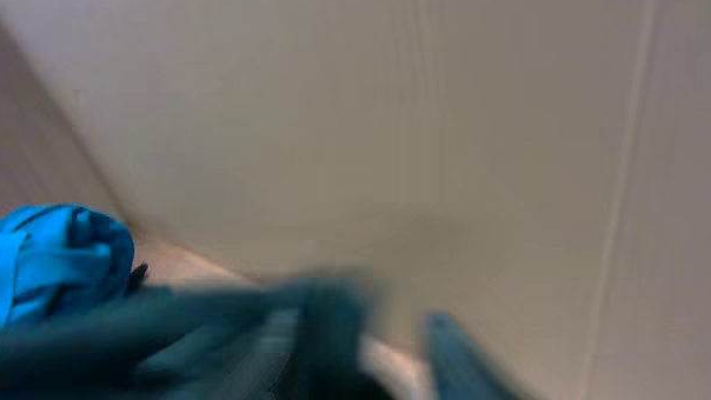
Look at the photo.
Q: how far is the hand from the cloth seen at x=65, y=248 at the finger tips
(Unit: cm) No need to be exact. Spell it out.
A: Forty-one centimetres.
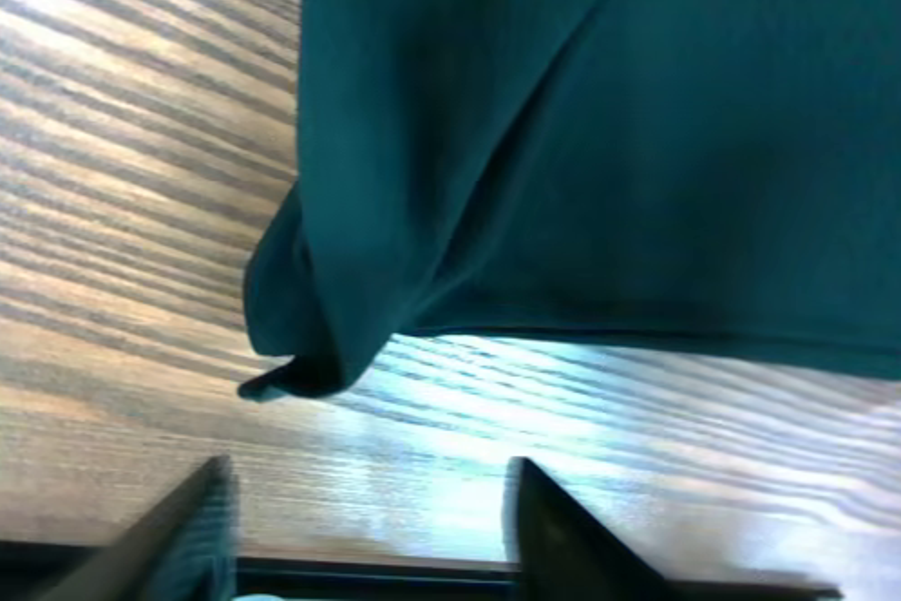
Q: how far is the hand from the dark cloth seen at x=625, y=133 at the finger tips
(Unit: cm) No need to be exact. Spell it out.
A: Thirteen centimetres.
